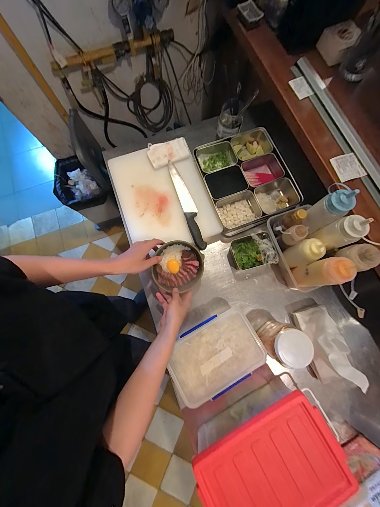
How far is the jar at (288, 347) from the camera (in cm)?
51.8
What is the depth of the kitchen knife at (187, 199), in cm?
63.8
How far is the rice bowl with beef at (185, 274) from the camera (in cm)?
58.5
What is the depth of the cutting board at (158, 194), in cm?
66.0
